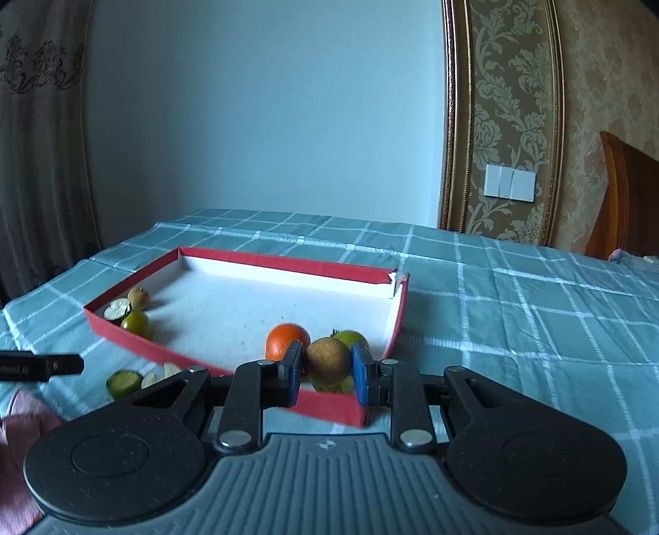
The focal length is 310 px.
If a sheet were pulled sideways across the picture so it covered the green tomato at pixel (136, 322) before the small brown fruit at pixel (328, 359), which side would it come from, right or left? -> left
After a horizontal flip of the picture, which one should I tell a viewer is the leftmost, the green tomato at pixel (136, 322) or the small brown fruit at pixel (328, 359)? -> the small brown fruit
